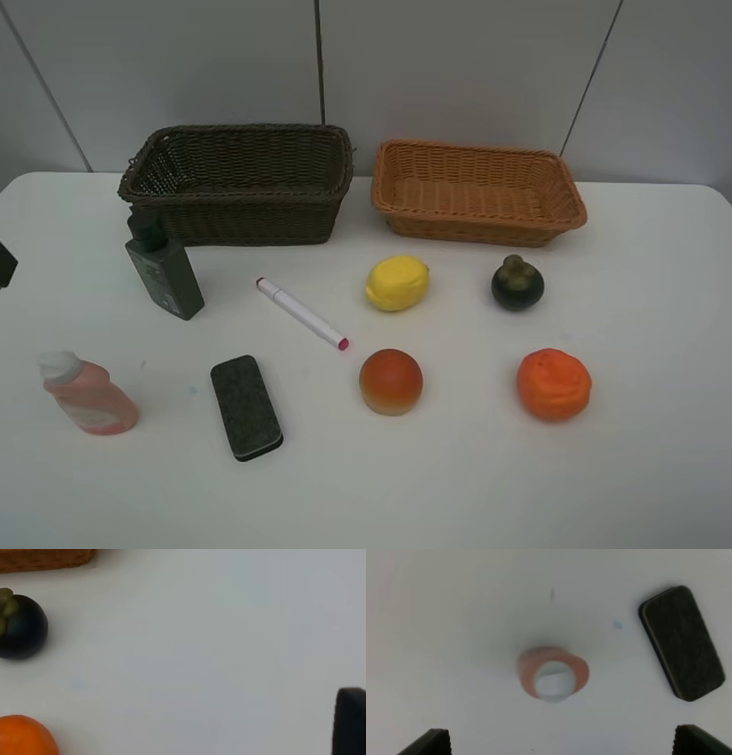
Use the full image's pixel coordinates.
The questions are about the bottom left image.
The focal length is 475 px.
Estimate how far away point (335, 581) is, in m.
0.52
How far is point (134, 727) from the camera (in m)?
0.42
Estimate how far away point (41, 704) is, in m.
0.44
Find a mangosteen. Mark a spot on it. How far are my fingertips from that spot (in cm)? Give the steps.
Where the fingertips would meet: pixel (166, 718), depth ≈ 12.0 cm
Mangosteen: pixel (12, 627), depth ≈ 44.2 cm
Forward = object depth - fingertip depth = 44.2 - 12.0 = 32.2 cm
Right of the fingertips ≈ -13.0 cm
Down from the fingertips ≈ -0.2 cm
Total distance = √(forward² + right² + down²) = √(32.2² + (-13.0)² + (-0.2)²) = 34.7 cm
